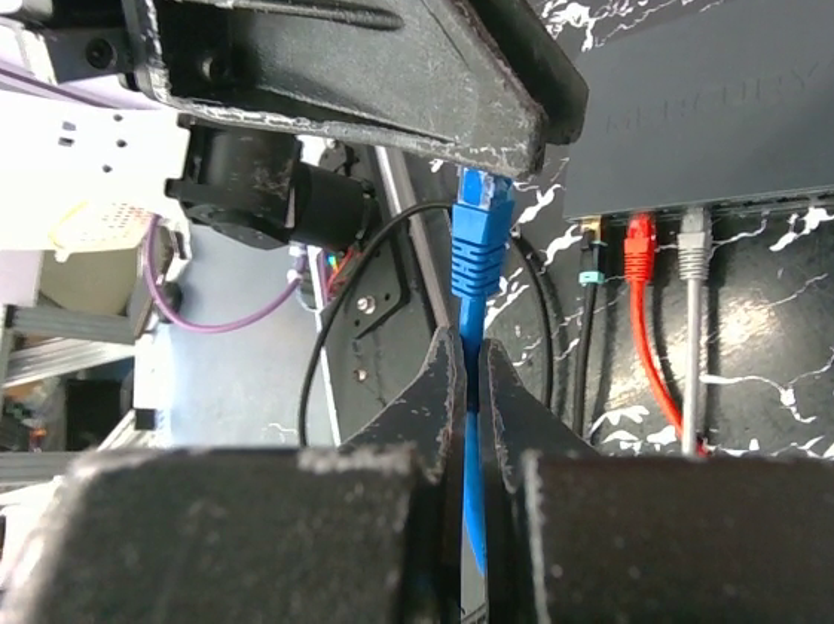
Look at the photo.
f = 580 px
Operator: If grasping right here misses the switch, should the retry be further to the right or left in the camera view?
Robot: Right.
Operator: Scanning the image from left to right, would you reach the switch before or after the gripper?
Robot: After.
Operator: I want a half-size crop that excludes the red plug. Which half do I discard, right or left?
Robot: Right.
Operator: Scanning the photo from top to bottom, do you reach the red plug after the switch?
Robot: Yes.
